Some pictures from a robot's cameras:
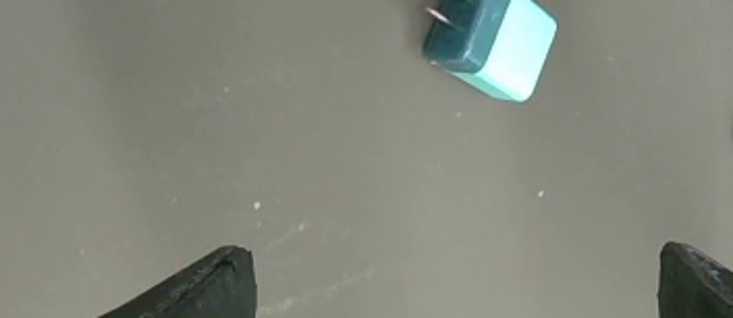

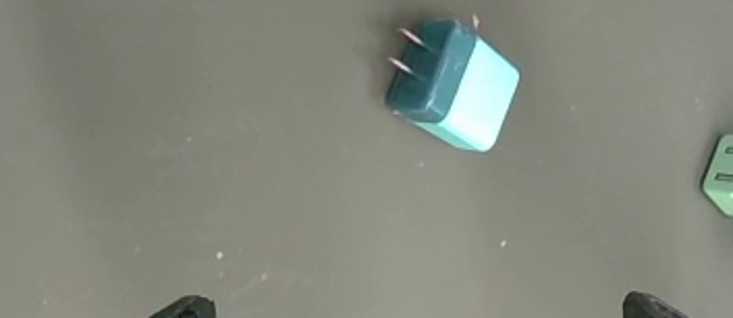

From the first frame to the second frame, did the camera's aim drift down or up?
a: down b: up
b
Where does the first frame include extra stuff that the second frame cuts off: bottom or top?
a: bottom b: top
a
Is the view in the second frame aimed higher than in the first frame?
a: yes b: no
a
